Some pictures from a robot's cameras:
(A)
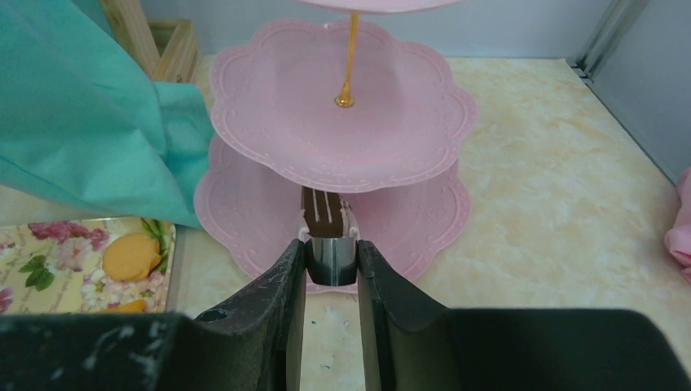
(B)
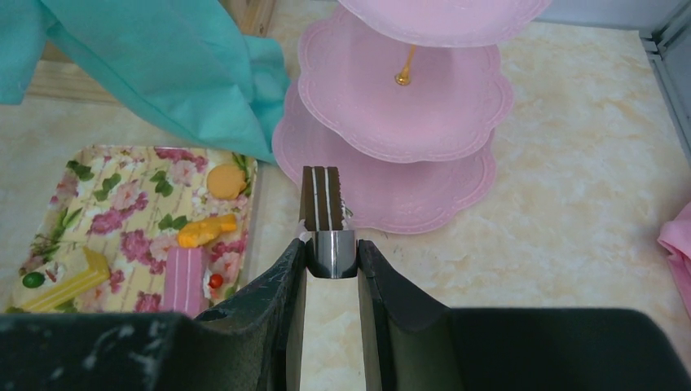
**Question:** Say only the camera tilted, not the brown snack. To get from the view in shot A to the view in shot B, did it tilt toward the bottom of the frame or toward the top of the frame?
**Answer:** toward the bottom of the frame

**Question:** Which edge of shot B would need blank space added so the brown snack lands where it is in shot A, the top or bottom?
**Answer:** top

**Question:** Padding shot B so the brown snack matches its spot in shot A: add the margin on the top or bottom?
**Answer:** top

